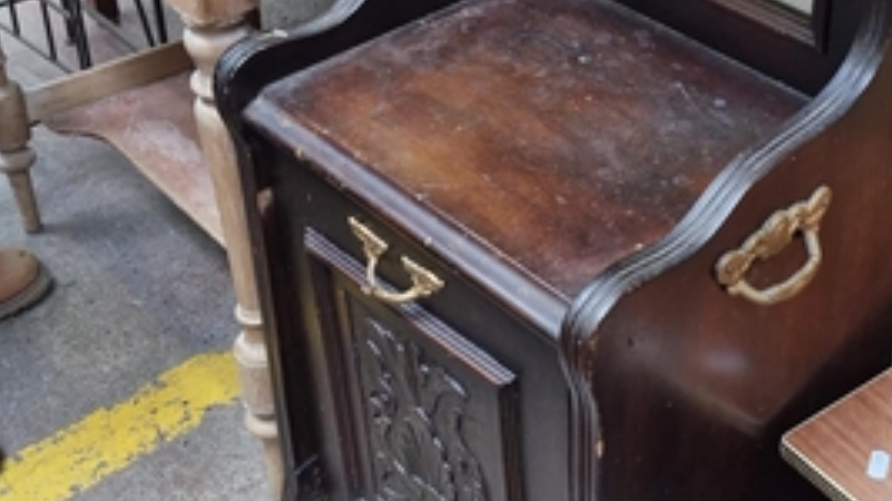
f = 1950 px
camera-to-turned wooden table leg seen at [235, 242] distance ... 181 cm
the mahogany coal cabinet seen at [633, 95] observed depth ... 148 cm
